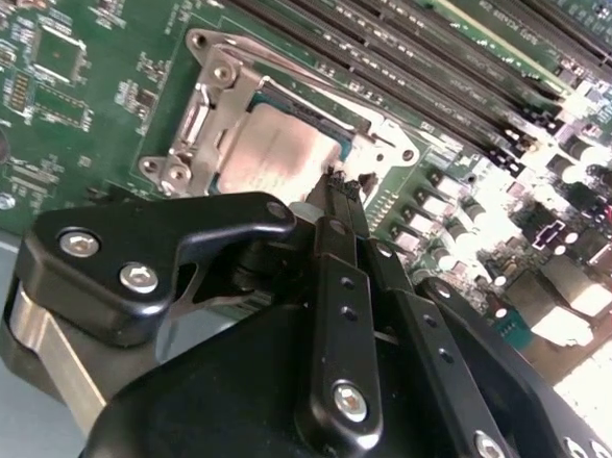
(1) How far into the scene is the cpu cover at 205,123, counting from the camera, in cm?
Solution: 16.0 cm
(2) How far into the scene is pixel 328,234, counting from the camera, in cm?
Solution: 11.6 cm
(3) How far into the scene is pixel 604,86, counting from the camera, in cm?
Solution: 16.3 cm
